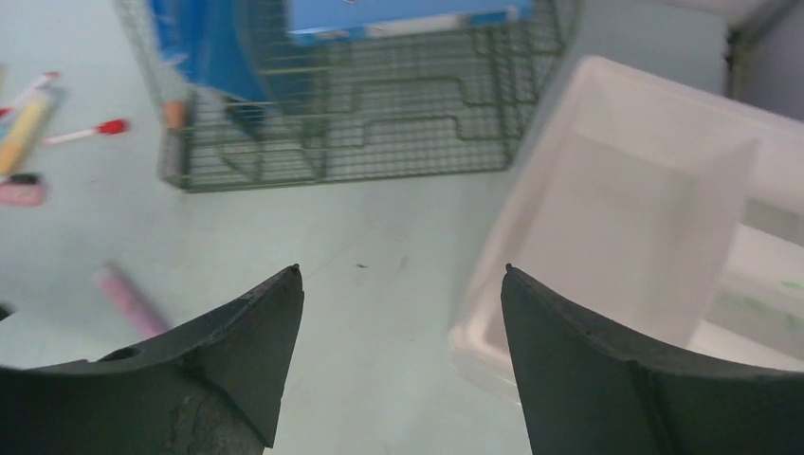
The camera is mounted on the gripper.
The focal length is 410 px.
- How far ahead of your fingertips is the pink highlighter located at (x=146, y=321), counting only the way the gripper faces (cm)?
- 11.8 centimetres more.
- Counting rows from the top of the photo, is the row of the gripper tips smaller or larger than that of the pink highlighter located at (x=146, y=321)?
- The row number is smaller for the gripper tips.
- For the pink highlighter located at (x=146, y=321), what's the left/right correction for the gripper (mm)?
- 281 millimetres left, roughly.
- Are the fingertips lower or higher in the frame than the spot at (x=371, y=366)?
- The fingertips are higher in the frame.
